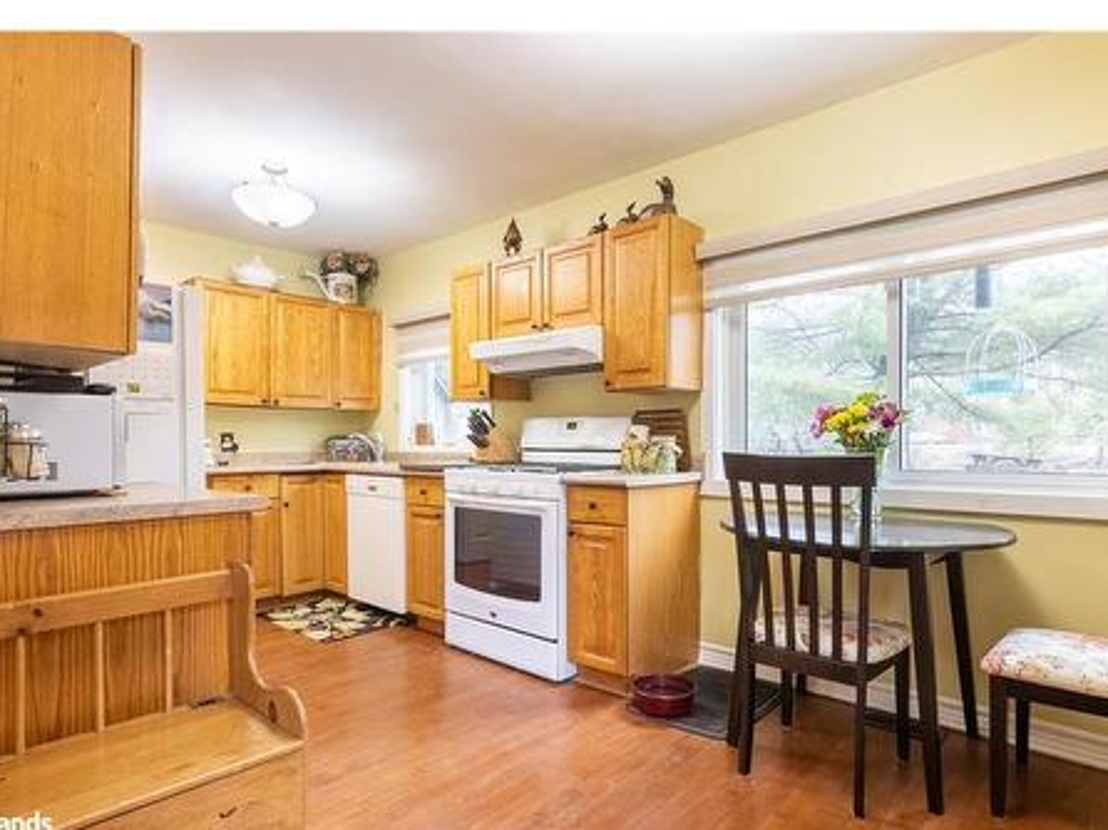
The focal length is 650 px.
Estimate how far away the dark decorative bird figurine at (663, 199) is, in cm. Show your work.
Opposite edges: (658, 178), (658, 216)
Real size ≈ 17.5 cm
Apparent size = 216 − 178 = 38 px
Distance from the camera = focal length × real size / apparent size = 650 × 17.5 / 38 = 299.3 cm
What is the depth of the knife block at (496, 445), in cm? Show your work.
Opposite edges: (474, 453), (519, 453)
Real size ≈ 27.0 cm
Apparent size = 519 − 474 = 45 px
Distance from the camera = focal length × real size / apparent size = 650 × 27.0 / 45 = 390.0 cm
